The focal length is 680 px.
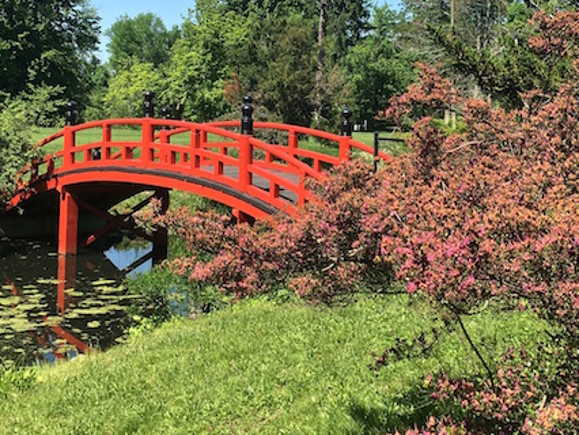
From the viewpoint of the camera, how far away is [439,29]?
957cm

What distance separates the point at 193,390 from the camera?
6337 millimetres

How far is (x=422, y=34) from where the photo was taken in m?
35.6

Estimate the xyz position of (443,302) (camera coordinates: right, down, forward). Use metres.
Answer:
(0.60, 0.32, 2.64)

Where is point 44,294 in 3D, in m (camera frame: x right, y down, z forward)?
(-4.57, 1.41, 13.03)

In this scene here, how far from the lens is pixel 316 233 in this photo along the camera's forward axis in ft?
12.4

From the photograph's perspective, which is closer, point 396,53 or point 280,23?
point 280,23

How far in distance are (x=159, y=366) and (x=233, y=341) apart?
0.91 meters

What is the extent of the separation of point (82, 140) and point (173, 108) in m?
4.90

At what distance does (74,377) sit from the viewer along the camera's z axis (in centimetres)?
756

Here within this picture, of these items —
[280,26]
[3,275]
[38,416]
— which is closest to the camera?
[38,416]

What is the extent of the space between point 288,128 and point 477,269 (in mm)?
10318

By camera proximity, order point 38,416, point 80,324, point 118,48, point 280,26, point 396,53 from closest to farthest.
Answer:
point 38,416
point 80,324
point 280,26
point 396,53
point 118,48

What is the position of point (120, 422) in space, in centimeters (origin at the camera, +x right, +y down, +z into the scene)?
(-139, 167, 582)

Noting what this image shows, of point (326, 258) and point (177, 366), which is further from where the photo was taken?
point (177, 366)

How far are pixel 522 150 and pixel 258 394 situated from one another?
335 cm

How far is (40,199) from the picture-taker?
17.7 metres

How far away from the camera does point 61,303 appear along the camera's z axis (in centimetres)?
1247

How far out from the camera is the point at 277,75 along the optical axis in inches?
991

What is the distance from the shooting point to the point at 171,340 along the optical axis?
8.68 meters

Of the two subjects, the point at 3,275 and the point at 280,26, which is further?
the point at 280,26

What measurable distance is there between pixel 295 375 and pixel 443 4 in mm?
39454

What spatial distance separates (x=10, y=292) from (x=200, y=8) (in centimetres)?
2880
